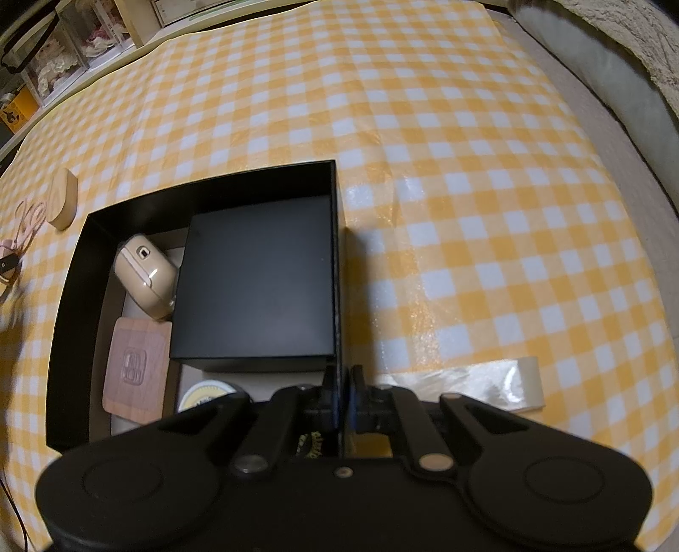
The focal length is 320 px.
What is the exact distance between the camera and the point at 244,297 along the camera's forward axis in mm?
152

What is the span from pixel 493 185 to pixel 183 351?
250 mm

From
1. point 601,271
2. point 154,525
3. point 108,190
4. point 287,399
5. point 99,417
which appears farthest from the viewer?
point 108,190

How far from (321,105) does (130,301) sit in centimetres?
25.0

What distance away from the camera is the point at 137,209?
16.9 cm

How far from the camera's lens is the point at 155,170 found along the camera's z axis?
0.267 m

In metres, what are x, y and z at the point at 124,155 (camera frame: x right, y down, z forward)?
(-0.263, -0.167, 0.277)

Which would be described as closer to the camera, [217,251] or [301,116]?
[217,251]

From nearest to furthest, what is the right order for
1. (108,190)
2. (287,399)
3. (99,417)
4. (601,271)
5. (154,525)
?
1. (154,525)
2. (287,399)
3. (99,417)
4. (601,271)
5. (108,190)

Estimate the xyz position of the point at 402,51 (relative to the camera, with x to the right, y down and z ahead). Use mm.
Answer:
(67, -302, 300)

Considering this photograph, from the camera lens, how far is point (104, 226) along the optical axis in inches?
6.84

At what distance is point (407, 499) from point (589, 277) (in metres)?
0.242

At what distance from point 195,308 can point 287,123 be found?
0.208 metres

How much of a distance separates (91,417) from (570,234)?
380 millimetres

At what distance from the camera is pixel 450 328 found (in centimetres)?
19.2

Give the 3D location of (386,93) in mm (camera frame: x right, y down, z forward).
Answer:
(39, -207, 274)

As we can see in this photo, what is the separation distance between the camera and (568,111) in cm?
27.1

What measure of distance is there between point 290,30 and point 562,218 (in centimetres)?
42.2

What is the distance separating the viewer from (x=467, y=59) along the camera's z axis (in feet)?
0.974

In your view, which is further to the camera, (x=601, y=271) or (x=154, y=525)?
(x=601, y=271)

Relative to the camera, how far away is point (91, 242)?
16.5cm

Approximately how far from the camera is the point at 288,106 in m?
0.276
